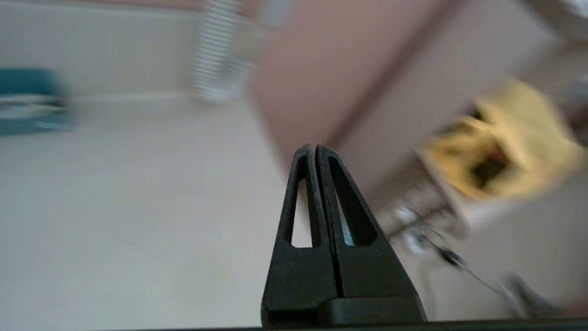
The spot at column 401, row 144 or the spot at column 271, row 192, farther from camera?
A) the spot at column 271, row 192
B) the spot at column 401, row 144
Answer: B
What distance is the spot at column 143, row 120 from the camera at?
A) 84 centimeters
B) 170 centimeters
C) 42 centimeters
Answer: C
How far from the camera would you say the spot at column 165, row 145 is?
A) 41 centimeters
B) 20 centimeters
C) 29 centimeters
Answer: A
